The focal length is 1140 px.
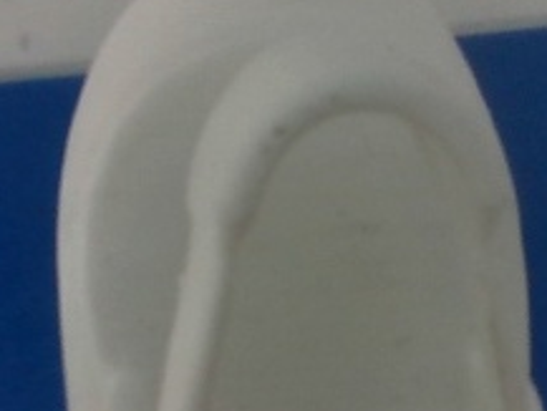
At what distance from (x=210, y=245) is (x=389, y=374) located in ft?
0.092

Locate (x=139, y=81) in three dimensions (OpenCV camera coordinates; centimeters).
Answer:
(-1.8, -1.7, 15.8)

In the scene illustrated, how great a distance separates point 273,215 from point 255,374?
2.0 cm

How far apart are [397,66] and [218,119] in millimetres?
36

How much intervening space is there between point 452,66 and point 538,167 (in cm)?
2.1

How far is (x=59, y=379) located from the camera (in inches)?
6.95

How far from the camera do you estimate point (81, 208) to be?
152 millimetres

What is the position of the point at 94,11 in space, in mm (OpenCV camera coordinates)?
(-27, -29, 173)

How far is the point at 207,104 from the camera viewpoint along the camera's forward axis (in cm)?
15.1

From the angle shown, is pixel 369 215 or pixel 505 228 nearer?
pixel 369 215

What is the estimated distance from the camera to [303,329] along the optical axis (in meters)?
0.141

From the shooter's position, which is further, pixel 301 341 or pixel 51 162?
pixel 51 162

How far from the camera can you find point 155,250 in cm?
14.6

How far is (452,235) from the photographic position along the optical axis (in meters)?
0.178

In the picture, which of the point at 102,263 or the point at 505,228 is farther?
the point at 505,228

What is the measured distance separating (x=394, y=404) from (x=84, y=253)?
0.147 feet

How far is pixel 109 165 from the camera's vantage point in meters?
0.150

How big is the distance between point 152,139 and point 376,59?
0.127 feet

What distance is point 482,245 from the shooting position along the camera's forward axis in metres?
0.178

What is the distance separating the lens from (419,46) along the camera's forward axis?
173 millimetres

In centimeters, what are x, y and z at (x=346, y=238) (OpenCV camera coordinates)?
(0.9, 0.4, 14.5)
